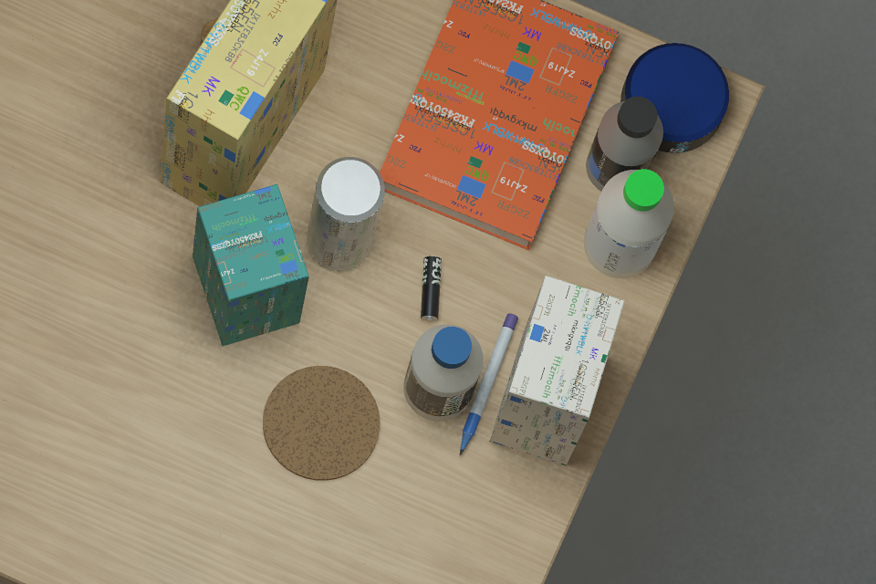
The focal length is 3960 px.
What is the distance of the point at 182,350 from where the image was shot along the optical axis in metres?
3.126

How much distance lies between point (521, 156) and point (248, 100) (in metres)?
0.290

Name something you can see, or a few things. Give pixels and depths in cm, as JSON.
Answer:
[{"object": "battery", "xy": [431, 288], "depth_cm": 314.5}]

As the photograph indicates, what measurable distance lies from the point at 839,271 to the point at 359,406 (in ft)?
3.782

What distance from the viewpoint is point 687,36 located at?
4.224m

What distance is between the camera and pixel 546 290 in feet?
9.882

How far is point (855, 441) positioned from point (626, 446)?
240 mm

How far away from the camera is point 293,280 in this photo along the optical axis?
301.8 cm

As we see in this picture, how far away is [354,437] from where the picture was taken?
3114 millimetres

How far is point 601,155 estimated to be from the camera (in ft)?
10.285

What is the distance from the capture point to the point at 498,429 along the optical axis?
3087 millimetres

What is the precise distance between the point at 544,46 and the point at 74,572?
572 mm

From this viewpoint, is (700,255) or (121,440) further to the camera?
(700,255)

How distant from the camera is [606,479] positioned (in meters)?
4.073

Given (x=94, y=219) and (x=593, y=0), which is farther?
(x=593, y=0)

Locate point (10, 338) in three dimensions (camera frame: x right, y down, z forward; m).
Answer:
(-0.337, 0.036, 3.116)

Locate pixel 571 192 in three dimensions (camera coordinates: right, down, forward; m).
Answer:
(0.108, -0.080, 3.194)
